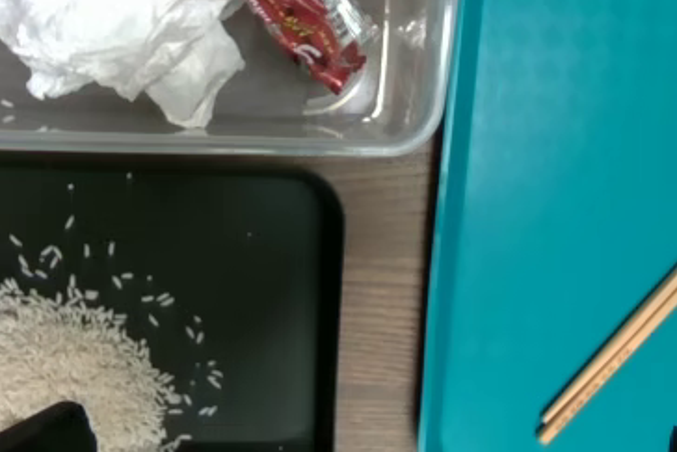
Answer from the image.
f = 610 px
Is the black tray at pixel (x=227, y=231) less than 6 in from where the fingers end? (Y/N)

N.

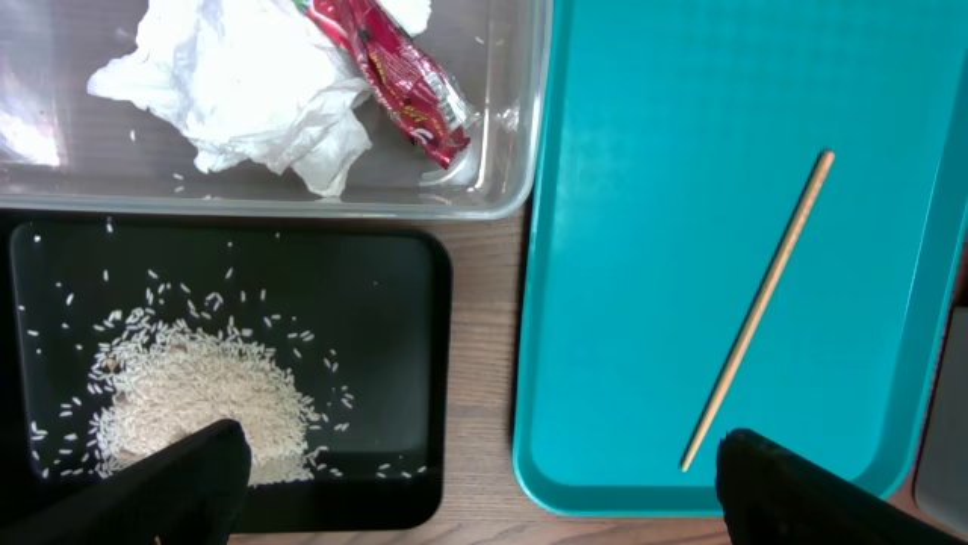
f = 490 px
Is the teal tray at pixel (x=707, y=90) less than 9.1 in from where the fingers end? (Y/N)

N.

